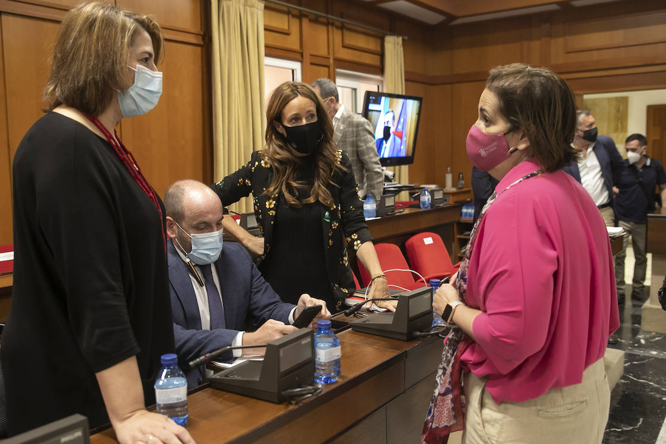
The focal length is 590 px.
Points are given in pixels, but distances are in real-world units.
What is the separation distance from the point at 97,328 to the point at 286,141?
1.45m

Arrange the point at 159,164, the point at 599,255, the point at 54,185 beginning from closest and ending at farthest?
the point at 54,185 < the point at 599,255 < the point at 159,164

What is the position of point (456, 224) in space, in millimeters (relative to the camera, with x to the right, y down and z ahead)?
(1264, 27, 6123)

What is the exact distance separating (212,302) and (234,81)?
136 inches

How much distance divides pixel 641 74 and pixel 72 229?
302 inches

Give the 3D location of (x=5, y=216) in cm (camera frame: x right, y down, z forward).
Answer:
(-212, -4, 374)

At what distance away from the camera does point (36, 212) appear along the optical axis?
1.02 metres

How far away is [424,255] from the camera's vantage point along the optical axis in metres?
3.84

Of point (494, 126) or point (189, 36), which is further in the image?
point (189, 36)

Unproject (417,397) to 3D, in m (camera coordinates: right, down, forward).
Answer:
(0.27, 0.55, 1.87)

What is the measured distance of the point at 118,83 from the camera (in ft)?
3.68

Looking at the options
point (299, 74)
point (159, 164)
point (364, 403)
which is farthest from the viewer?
point (299, 74)

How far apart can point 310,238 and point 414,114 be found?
15.7 ft

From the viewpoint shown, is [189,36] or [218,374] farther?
[189,36]

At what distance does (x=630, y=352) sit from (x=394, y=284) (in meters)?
2.03

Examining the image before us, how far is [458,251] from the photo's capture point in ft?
19.7

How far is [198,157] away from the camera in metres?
4.98

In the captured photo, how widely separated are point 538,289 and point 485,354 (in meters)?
0.24

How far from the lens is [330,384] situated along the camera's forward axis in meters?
1.47

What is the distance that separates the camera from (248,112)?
17.1ft

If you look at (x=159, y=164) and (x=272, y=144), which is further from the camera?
(x=159, y=164)

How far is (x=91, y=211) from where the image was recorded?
1.01 meters

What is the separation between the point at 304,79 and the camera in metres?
6.00
